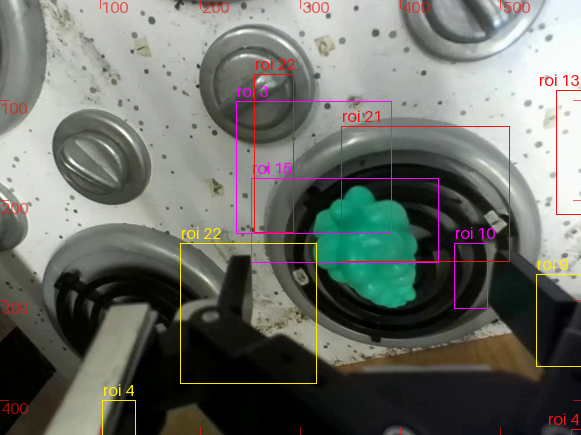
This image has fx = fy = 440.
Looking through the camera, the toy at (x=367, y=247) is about seventeen centimetres away.
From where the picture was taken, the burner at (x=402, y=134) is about twenty centimetres away.
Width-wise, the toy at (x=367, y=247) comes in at four centimetres.
